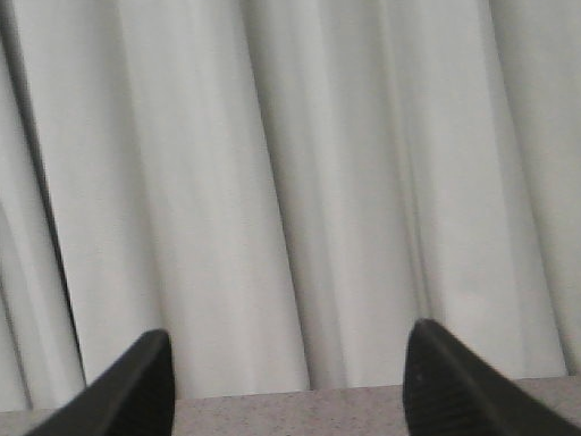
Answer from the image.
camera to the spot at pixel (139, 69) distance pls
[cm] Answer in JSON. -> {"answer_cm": 62.3}
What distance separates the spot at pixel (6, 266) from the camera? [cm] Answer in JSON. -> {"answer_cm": 65.1}
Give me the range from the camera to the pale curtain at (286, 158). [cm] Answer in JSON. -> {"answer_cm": 63.1}
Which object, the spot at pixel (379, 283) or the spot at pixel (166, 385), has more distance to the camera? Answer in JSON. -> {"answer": "spot at pixel (379, 283)"}
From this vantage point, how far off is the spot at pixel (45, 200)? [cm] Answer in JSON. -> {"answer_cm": 63.3}
